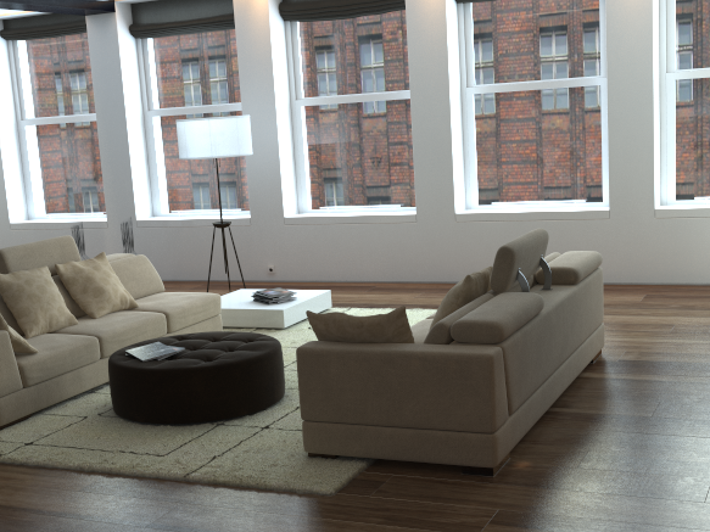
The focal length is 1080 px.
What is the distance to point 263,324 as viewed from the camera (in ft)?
28.5

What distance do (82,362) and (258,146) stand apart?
4.70m

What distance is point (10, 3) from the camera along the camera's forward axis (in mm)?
10077

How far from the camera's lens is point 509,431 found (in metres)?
5.14

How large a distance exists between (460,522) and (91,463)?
81.2 inches

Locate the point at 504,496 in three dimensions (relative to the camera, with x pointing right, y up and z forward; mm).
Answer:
(658, -1013, 4727)

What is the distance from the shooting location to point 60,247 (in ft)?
25.5

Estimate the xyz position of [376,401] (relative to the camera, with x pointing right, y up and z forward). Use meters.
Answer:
(0.10, -0.65, 5.14)

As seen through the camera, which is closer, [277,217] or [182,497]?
[182,497]

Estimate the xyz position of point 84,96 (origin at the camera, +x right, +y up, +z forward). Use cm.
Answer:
(-308, 192, 1231)

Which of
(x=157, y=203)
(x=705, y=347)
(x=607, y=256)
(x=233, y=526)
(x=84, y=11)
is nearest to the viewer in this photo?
(x=233, y=526)

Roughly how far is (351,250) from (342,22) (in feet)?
7.46

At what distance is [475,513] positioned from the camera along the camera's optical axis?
455 centimetres

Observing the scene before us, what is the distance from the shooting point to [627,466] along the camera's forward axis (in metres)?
5.01

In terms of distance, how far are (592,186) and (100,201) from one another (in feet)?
18.4

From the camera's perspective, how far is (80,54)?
40.2 feet

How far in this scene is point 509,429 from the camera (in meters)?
5.14

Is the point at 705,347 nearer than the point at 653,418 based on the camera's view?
No

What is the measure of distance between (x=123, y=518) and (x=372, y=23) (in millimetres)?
7105

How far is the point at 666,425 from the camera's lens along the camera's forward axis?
5605mm

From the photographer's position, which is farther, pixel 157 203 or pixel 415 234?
pixel 157 203

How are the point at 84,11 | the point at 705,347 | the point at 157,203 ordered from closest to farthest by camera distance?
the point at 705,347
the point at 84,11
the point at 157,203

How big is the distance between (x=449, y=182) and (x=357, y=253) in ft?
3.99
